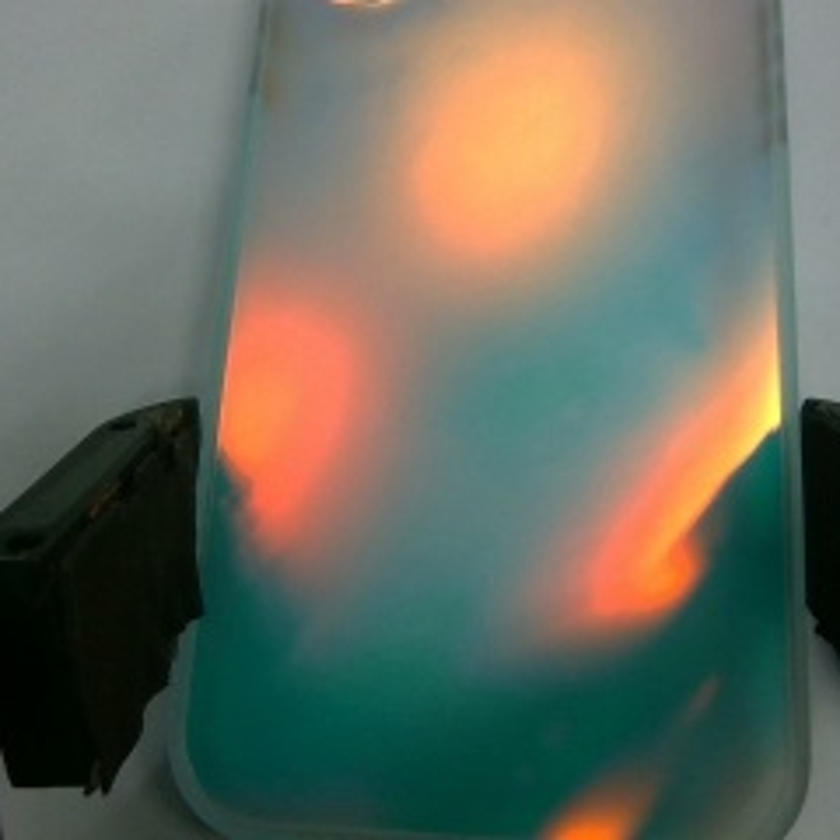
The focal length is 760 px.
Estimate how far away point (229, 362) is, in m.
0.090
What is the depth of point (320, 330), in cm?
9.0
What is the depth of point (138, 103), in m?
0.114
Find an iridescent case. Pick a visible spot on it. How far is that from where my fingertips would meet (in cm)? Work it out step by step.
Where the fingertips would meet: at (488, 471), depth ~ 11.4 cm
Iridescent case: at (491, 652), depth ~ 8.1 cm
Ahead = object depth - fingertip depth = 8.1 - 11.4 = -3.3 cm
Right of the fingertips ~ -0.2 cm
Down from the fingertips ~ 1.7 cm
Straight-line distance = sqrt(ahead**2 + right**2 + down**2) = sqrt((-3.3)**2 + (-0.2)**2 + 1.7**2) = 3.7 cm
